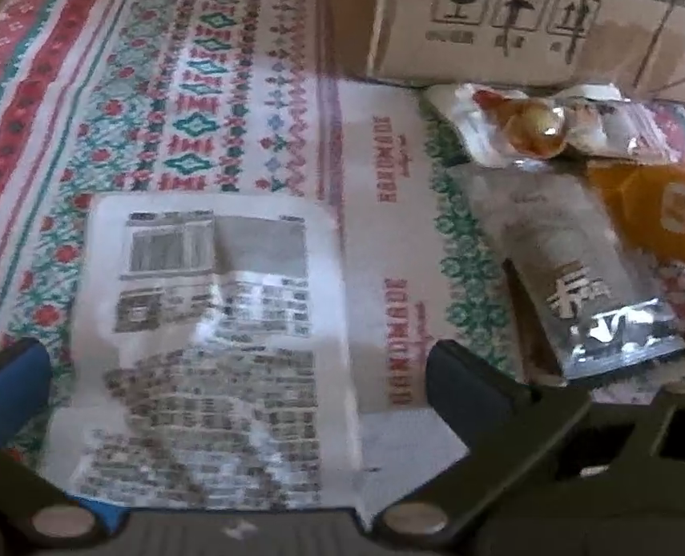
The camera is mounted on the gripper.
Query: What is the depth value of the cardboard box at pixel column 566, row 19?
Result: around 20.5 cm
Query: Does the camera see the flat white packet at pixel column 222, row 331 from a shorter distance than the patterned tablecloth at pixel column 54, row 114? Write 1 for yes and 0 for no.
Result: 1
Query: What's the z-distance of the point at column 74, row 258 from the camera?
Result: around 16.5 cm
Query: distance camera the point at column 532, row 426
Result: around 8.8 cm
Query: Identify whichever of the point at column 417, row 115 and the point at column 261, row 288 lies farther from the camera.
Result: the point at column 417, row 115
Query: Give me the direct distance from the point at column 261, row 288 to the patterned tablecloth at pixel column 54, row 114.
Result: around 10.7 cm
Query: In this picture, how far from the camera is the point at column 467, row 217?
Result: around 19.7 cm
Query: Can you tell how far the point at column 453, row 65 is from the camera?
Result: around 22.1 cm
